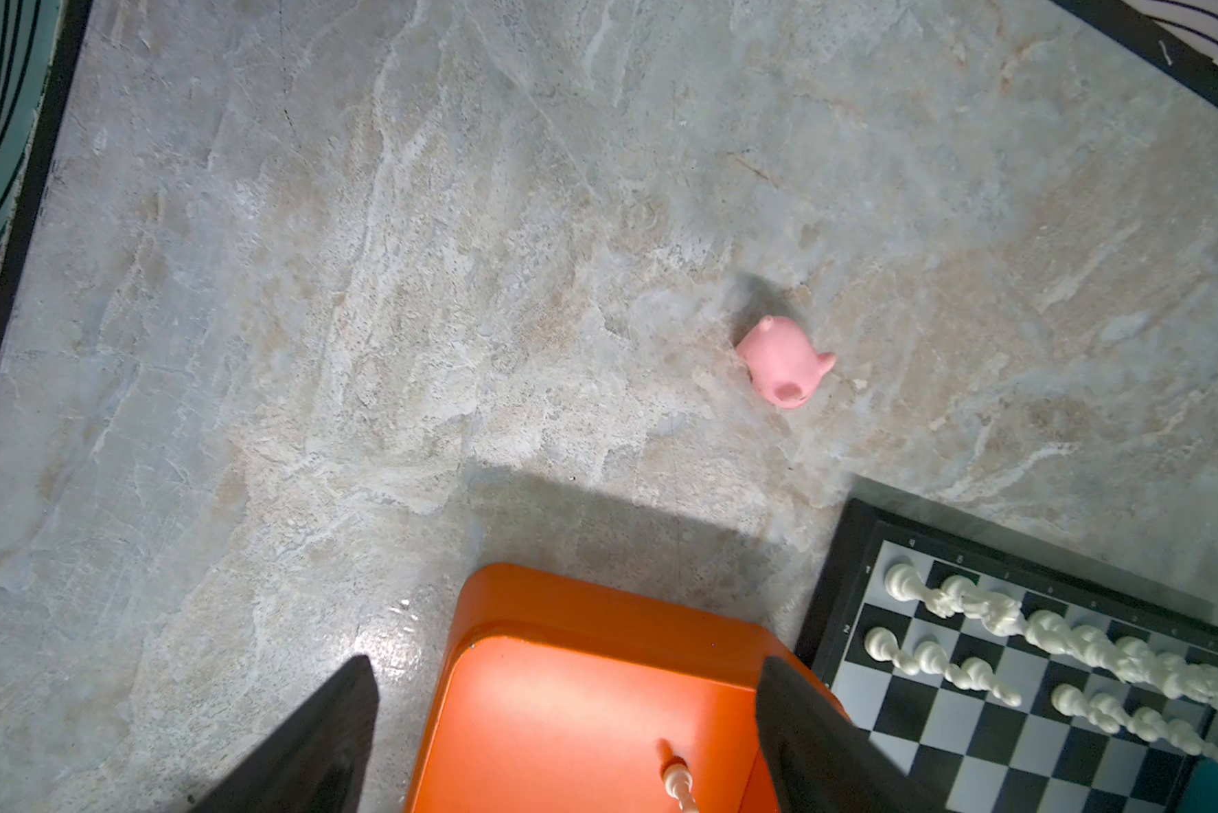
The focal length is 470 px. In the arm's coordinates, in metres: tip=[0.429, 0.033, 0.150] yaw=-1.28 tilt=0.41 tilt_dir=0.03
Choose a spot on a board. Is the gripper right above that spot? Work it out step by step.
Board: pixel (993, 756)
Going straight down, the gripper lands at: (530, 499)
Error right in the picture ≈ 0.267 m
Error up in the picture ≈ -0.148 m
Picture right, in the arm's axes = (cos(yaw), sin(yaw)) = (cos(-1.28), sin(-1.28)) = (0.287, -0.958)
Picture up, in the arm's axes = (-sin(yaw), cos(yaw)) = (0.958, 0.287)
Move = error right × picture right + error up × picture up = 0.267 × (0.287, -0.958) + (-0.148) × (0.958, 0.287) = (-0.065, -0.298) m
New position = tip + move = (0.429, 0.033) + (-0.065, -0.298) = (0.364, -0.265) m
Length of the move = √((-0.065)² + (-0.298)²) = 0.305 m
Lined up (within 0.02 m)? 0.305 ≥ 0.02, so no
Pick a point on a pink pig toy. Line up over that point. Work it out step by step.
Pink pig toy: pixel (787, 370)
Going straight down, the gripper lands at: (530, 499)
Error right in the picture ≈ 0.121 m
Error up in the picture ≈ 0.060 m
Picture right, in the arm's axes = (cos(yaw), sin(yaw)) = (cos(-1.28), sin(-1.28)) = (0.287, -0.958)
Picture up, in the arm's axes = (-sin(yaw), cos(yaw)) = (0.958, 0.287)
Move = error right × picture right + error up × picture up = 0.121 × (0.287, -0.958) + 0.060 × (0.958, 0.287) = (0.092, -0.099) m
New position = tip + move = (0.429, 0.033) + (0.092, -0.099) = (0.521, -0.066) m
Length of the move = √(0.092² + (-0.099)²) = 0.135 m
Already lined up (within 0.02 m)? 0.135 ≥ 0.02, so no
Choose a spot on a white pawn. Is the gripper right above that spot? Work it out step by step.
White pawn: pixel (879, 642)
Going straight down, the gripper lands at: (530, 499)
Error right in the picture ≈ 0.183 m
Error up in the picture ≈ -0.073 m
Picture right, in the arm's axes = (cos(yaw), sin(yaw)) = (cos(-1.28), sin(-1.28)) = (0.287, -0.958)
Picture up, in the arm's axes = (-sin(yaw), cos(yaw)) = (0.958, 0.287)
Move = error right × picture right + error up × picture up = 0.183 × (0.287, -0.958) + (-0.073) × (0.958, 0.287) = (-0.017, -0.196) m
New position = tip + move = (0.429, 0.033) + (-0.017, -0.196) = (0.412, -0.163) m
Length of the move = √((-0.017)² + (-0.196)²) = 0.197 m
Lined up (within 0.02 m)? 0.197 ≥ 0.02, so no
